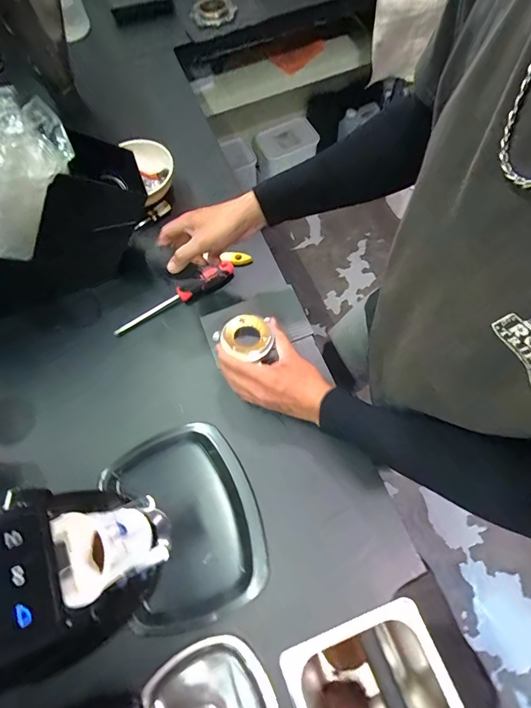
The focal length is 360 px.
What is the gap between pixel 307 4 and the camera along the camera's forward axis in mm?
1082

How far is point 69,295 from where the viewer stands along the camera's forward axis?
63.1cm

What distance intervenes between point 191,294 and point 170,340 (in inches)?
3.49

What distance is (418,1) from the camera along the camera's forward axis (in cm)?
101.5

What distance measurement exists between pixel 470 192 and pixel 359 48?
1.36 m

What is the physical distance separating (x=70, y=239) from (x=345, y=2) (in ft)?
4.03

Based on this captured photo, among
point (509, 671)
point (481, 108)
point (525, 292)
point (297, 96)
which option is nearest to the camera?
point (525, 292)

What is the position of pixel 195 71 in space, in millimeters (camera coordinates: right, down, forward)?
(-198, -802, 1030)

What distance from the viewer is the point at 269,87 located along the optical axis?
1252mm

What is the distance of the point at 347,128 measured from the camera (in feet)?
5.70

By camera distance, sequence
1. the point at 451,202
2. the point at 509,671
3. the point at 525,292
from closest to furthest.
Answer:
the point at 525,292
the point at 451,202
the point at 509,671

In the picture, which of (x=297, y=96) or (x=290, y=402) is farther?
(x=297, y=96)

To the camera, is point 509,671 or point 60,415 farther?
point 509,671

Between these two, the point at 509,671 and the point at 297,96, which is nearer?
the point at 509,671

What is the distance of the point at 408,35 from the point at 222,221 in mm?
1084

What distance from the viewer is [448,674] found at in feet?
1.40

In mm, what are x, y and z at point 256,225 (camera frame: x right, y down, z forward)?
(-12, -170, 478)

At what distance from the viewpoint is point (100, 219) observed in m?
0.55

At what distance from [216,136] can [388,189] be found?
1.35 meters

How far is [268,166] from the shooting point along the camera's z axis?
6.185 ft

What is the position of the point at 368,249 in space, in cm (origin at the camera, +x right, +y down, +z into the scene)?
(50.6, -51.1, 177.3)

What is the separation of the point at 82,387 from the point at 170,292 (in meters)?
0.21

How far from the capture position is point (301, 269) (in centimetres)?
181.7
